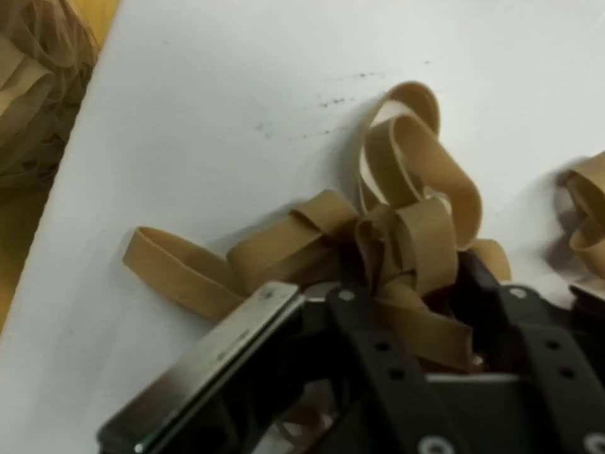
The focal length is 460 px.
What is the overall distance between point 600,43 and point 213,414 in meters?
0.17

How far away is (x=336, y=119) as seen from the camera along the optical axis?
0.545 feet

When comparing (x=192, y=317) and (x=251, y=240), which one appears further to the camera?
(x=192, y=317)

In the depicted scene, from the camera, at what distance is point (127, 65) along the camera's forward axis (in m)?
0.17

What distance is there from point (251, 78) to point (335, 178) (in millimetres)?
47

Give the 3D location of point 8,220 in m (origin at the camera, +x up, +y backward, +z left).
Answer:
(0.005, -0.356, 0.218)

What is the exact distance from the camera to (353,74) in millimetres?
163

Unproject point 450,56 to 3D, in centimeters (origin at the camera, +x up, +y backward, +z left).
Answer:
(5.9, -15.8, -5.1)

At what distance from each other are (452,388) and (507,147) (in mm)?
105

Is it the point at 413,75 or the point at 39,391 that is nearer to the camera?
the point at 413,75

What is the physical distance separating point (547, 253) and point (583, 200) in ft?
0.08

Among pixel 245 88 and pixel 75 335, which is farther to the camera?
pixel 75 335

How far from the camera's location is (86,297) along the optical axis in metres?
0.19

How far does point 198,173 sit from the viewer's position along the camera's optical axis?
0.571 feet

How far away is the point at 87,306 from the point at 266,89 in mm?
111

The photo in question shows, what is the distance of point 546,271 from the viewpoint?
0.17m

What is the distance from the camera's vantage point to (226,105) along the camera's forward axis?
0.17 m

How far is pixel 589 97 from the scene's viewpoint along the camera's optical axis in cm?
15.6

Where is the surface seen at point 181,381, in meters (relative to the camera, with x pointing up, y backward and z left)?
(-0.031, -0.093, 0.024)

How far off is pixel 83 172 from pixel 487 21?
0.15m

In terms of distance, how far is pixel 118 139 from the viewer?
0.17m
